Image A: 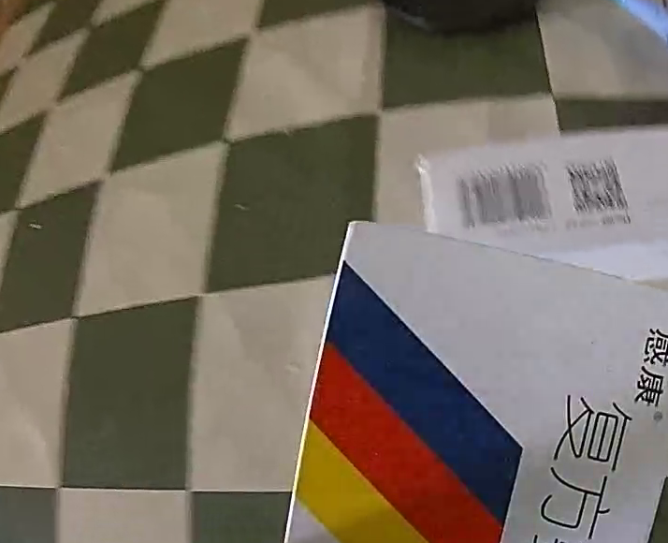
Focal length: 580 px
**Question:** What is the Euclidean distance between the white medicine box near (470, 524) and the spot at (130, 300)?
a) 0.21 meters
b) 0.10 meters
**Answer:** a

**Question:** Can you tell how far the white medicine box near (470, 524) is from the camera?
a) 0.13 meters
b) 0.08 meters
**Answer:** b

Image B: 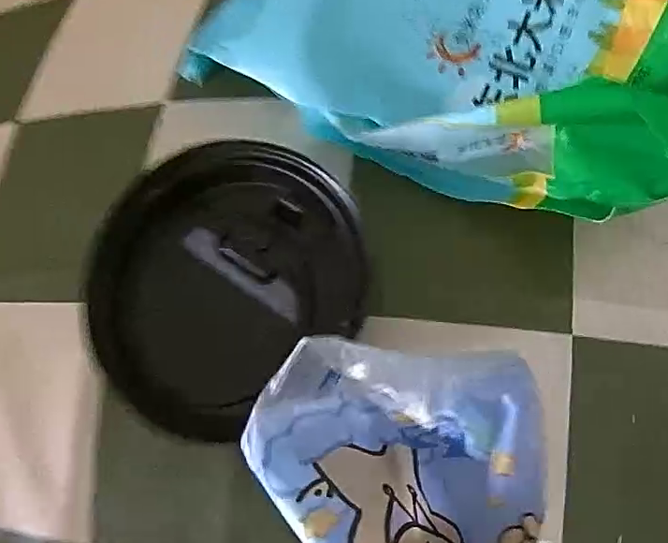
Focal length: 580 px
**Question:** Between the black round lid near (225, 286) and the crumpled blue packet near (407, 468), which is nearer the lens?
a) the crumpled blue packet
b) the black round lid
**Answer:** a

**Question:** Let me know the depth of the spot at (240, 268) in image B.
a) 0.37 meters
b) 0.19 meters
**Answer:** b

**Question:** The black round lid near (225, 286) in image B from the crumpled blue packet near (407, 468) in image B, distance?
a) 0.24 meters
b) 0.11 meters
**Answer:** b

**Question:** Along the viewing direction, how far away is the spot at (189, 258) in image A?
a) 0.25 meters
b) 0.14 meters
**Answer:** a

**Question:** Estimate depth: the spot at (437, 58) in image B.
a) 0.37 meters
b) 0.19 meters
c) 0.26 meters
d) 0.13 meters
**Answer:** b

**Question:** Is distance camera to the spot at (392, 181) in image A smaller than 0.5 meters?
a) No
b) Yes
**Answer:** b

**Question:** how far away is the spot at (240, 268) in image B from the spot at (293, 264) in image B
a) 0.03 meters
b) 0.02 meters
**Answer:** b

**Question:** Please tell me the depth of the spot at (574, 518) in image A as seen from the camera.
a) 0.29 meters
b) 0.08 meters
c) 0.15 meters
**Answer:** b

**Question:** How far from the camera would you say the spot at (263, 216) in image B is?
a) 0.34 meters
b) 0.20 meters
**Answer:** b

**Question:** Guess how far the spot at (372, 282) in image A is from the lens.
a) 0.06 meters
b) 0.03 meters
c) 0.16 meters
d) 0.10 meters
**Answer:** d

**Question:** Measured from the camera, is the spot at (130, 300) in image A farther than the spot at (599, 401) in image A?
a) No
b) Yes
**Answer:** b

